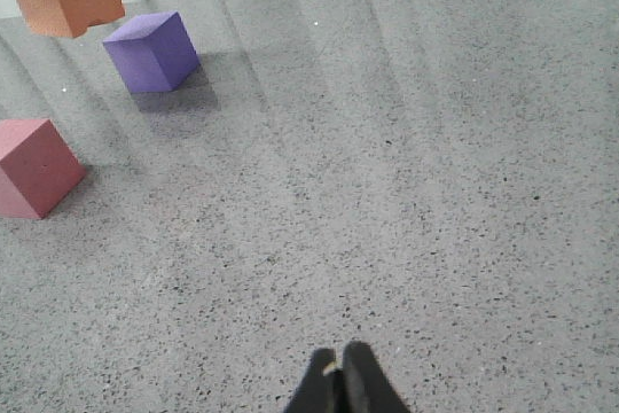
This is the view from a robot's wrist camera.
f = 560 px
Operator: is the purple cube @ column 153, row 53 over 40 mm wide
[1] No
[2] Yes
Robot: 2
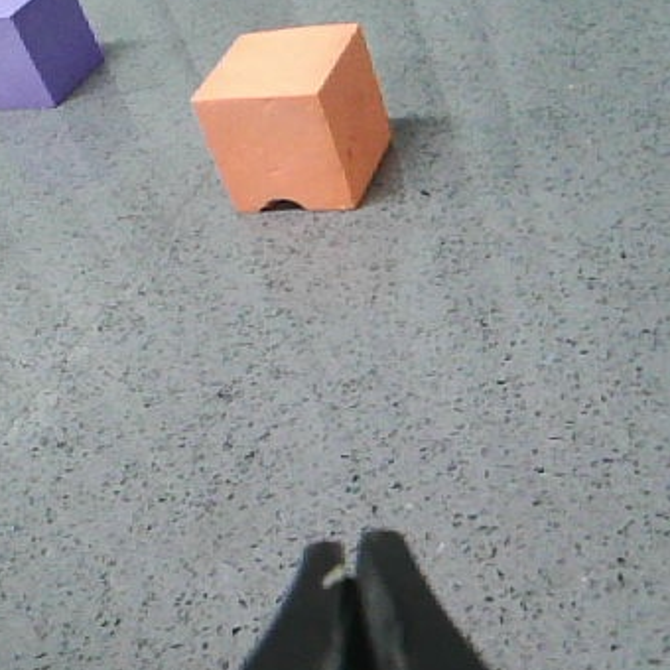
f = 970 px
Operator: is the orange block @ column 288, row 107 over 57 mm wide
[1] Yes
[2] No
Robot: 1
